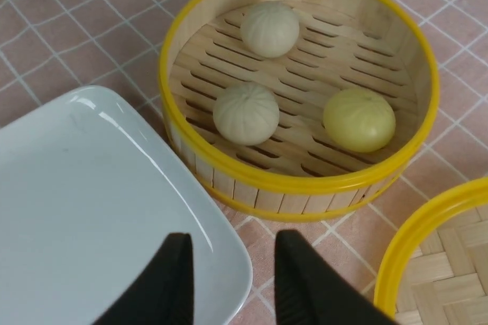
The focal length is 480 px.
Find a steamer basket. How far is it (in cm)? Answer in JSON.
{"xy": [292, 180], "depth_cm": 33.5}
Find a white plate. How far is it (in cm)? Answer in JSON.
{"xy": [15, 238], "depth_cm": 37.6}
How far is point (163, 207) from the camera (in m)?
0.387
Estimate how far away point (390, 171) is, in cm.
34.5
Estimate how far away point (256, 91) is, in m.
0.375
